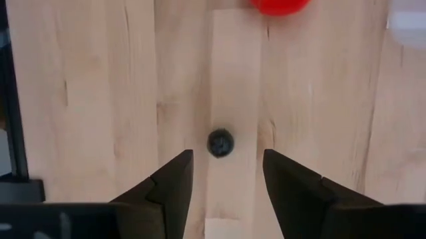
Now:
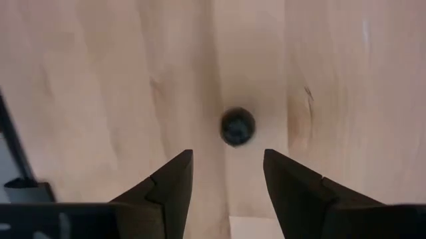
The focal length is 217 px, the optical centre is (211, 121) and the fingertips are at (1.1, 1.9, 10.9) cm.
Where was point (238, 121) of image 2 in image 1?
[221, 138]
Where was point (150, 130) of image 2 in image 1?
[149, 140]
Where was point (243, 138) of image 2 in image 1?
[224, 151]
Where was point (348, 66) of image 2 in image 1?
[299, 109]
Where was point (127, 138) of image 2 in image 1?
[128, 145]
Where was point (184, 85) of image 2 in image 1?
[183, 107]
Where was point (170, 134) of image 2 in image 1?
[166, 144]
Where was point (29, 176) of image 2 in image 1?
[23, 172]
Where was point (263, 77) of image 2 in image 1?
[242, 108]
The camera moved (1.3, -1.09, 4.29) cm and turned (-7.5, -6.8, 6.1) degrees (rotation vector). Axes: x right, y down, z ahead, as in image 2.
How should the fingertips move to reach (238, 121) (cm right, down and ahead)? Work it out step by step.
Same point in image 1: (221, 138)
Lens distortion: small
Corrected for the turn = (221, 138) rotated by (7.5, 6.8, -6.1) degrees = (247, 107)
Disparity in y = 107 - 121 = -14 px
Pixels from centre = 107 - 121 = -14 px
Depth = (focal length * move down - pixels from centre * move ahead) / disparity = (217 * (-1.09) - (-14) * 4.29) / (-14) = (-236.53 - (-60.06)) / (-14) = -176.47 / (-14) = 12.6 cm
Right of the camera = (x - centre x) * depth / focal length = (238 - 211) * 12.6 / 217 = 1.6 cm
Down from the camera = (y - centre y) * depth / focal length = (121 - 121) * 12.6 / 217 = 0.0 cm
Offset = (right, down, depth) - fingertips = (1.6, 0.0, 12.6) - (1.1, 1.9, 10.9) = (0.5, -1.9, 1.7) cm
Between the fingers? no
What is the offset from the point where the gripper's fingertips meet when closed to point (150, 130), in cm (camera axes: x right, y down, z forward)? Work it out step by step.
Same point in image 1: (149, 140)
Lens distortion: small
Corrected for the turn = (149, 140) rotated by (7.5, 6.8, -6.1) degrees = (177, 116)
Disparity in x = 177 - 150 = 27 px
Pixels from centre = 177 - 211 = -34 px
Depth = (focal length * move right - pixels from centre * move ahead) / disparity = (217 * 1.3 - (-34) * 4.29) / 27 = (282.1 - (-145.86)) / 27 = 427.96 / 27 = 15.9 cm
Right of the camera = (x - centre x) * depth / focal length = (150 - 211) * 15.9 / 217 = -4.5 cm
Down from the camera = (y - centre y) * depth / focal length = (130 - 121) * 15.9 / 217 = 0.7 cm
Offset = (right, down, depth) - fingertips = (-4.5, 0.7, 15.9) - (1.1, 1.9, 10.9) = (-5.6, -1.2, 5.0) cm
Between the fingers? no
